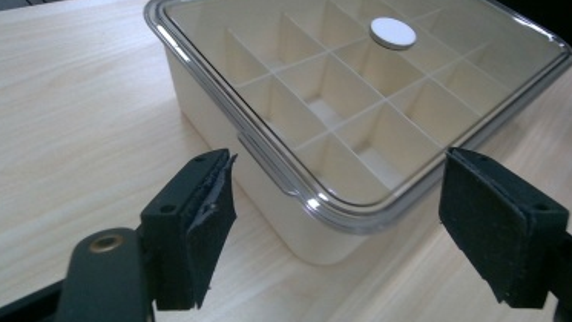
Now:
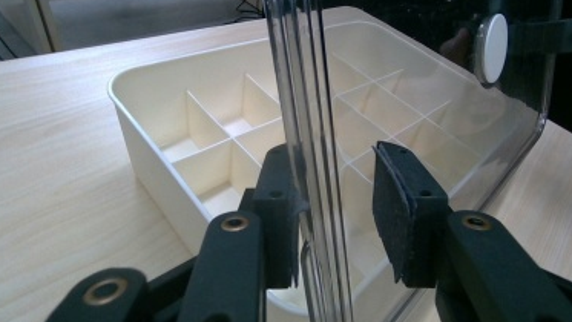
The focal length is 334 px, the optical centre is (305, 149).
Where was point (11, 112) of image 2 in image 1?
[64, 51]
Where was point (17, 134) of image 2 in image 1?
[72, 71]
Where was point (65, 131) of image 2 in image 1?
[113, 69]
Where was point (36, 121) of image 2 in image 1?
[87, 60]
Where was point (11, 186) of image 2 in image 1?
[73, 118]
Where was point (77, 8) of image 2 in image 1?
out of view
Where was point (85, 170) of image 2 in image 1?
[135, 106]
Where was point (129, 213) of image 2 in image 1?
[178, 145]
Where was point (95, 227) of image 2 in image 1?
[150, 156]
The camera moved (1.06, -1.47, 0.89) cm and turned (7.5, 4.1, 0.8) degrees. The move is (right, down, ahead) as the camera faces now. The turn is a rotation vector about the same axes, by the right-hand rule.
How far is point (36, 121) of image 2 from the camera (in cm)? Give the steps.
Same point in image 1: (87, 60)
Lens distortion: small
Corrected for the turn = (87, 60) rotated by (-7.5, -4.1, -0.8) degrees = (57, 105)
Parallax in x = 57 − 36 = 21 px
Pixels from centre = 57 − 305 = -248 px
Depth = (focal length × move right − pixels from centre × move ahead) ÷ parallax = (334 × 1.06 − (-248) × 0.89) ÷ 21 = (354.04 − (-220.72)) ÷ 21 = 574.76 ÷ 21 = 27.4 cm
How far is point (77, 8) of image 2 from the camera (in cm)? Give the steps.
Same point in image 1: out of view, so can't triangulate
Depth by eye ≈ 166.2 cm
